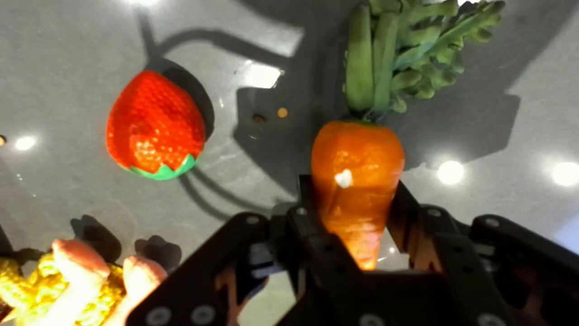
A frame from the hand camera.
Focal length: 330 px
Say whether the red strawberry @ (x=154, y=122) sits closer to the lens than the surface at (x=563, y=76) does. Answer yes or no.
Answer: Yes.
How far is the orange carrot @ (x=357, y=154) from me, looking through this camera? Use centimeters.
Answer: 13.5 centimeters.
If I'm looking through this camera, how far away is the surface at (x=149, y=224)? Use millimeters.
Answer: 215 millimeters.
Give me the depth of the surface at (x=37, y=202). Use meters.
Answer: 0.211 meters.
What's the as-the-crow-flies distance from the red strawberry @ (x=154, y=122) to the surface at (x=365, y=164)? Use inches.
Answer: 3.6 inches.
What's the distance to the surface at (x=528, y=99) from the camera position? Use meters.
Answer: 0.173 meters.
